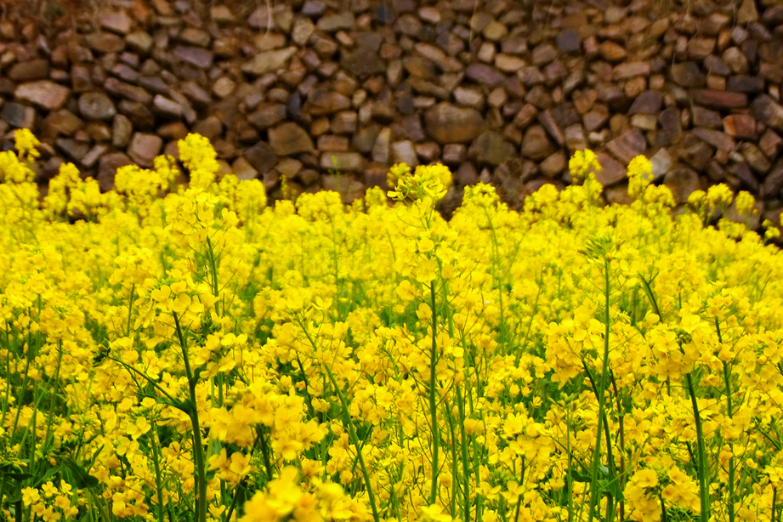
From where the picture was taken, the brown rock seen at (452, 123) is about 3.7 m away.
The distance from the camera to the surface at (520, 16) comes out to 3.8 m.
The estimated depth of the reddish stone seen at (721, 99) from the camera is 3.6 m.
In this image, the depth of the green stem seen at (704, 507) is roughly 1.5 m.
The reddish stone seen at (721, 99) and the brown rock seen at (452, 123) sit about 1.0 m from each other.
The range from the camera to the surface at (761, 99) is 3.6 m.
The surface at (9, 110) is at a depth of 3.5 m.
